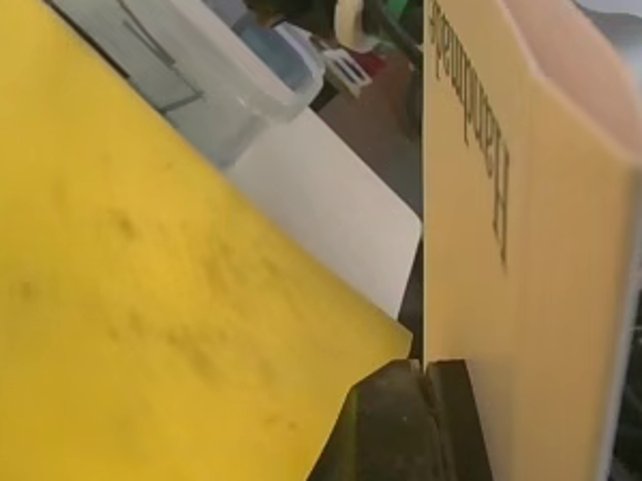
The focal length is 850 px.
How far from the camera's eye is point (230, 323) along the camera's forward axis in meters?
0.335

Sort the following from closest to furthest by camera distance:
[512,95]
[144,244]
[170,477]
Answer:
[512,95] < [170,477] < [144,244]

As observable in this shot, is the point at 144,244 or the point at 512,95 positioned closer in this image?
the point at 512,95

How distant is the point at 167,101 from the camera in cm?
44.2

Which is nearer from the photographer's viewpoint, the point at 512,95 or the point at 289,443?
the point at 512,95

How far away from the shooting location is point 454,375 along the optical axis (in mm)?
77

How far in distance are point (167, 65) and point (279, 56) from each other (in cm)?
11.7

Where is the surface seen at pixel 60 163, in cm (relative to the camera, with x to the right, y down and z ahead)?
(-9.8, -2.9, 32.8)

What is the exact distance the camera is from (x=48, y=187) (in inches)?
12.25

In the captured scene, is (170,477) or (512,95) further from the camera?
(170,477)

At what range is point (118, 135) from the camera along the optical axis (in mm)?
376

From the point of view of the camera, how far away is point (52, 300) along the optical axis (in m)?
0.271

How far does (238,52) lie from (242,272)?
16.0 centimetres

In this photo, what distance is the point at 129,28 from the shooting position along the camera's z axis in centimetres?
46.4

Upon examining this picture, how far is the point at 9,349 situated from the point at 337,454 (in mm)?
194

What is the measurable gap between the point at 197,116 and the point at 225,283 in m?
0.129

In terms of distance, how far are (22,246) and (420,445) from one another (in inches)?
9.26

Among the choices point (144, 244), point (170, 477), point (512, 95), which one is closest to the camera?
point (512, 95)

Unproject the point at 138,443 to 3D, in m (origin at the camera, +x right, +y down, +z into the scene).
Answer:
(-0.055, 0.061, 0.252)

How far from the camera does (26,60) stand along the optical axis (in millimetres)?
364

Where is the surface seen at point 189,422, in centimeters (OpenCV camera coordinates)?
(-4.4, 6.0, 27.6)

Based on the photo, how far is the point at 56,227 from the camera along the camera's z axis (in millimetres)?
299

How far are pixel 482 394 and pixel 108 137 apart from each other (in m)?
0.320
